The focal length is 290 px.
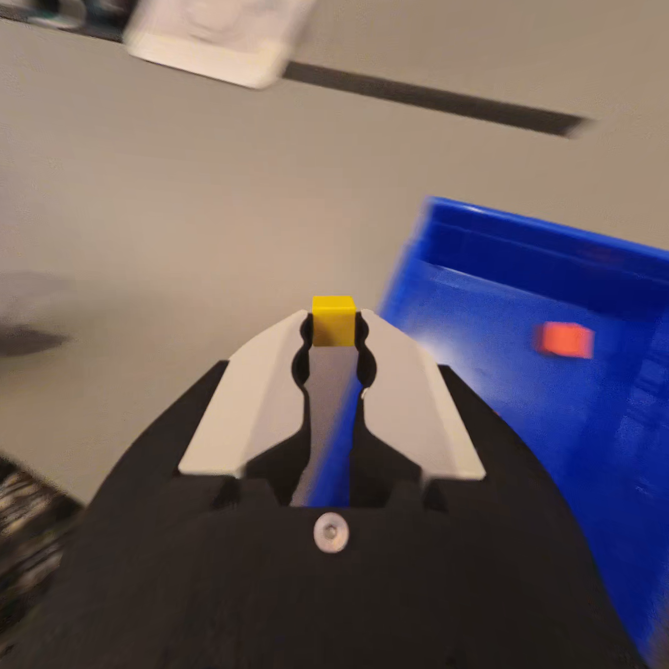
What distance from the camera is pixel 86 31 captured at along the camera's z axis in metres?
0.414

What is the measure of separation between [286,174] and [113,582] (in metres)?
0.375

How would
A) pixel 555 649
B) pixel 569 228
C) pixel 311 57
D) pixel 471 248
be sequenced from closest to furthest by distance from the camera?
pixel 555 649
pixel 569 228
pixel 471 248
pixel 311 57

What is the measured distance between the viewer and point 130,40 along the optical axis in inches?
15.66

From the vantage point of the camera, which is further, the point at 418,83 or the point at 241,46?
the point at 241,46

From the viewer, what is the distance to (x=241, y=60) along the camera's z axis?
0.359 metres

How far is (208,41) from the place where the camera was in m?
0.370

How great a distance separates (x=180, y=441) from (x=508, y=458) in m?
0.077

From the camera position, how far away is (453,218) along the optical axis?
0.216m

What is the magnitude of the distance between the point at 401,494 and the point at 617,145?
405 mm

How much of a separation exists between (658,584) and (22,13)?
3.201 ft

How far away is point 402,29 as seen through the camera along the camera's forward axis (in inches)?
12.92

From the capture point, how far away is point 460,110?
1.016ft

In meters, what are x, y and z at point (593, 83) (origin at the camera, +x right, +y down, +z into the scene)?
(0.258, -0.251, 0.288)

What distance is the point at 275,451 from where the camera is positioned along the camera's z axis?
0.066m

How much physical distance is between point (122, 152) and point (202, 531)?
20.09 inches

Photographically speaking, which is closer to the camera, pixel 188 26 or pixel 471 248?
pixel 471 248

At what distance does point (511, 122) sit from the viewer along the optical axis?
299 millimetres

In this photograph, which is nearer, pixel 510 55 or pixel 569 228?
pixel 569 228

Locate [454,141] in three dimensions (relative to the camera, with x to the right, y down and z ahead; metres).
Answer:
(0.128, -0.207, 0.308)

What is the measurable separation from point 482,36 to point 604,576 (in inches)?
19.99

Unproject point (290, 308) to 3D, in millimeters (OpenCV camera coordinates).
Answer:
(-51, -29, 326)

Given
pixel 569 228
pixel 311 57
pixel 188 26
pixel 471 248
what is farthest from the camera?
pixel 188 26
